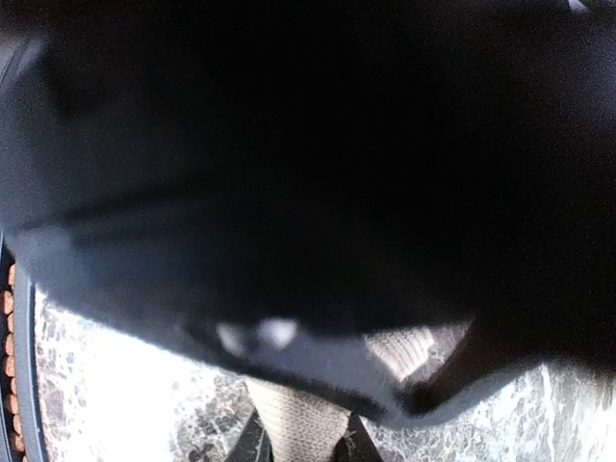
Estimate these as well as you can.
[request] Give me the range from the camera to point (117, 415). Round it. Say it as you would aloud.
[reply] ten centimetres
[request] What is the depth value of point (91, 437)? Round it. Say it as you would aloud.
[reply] nine centimetres
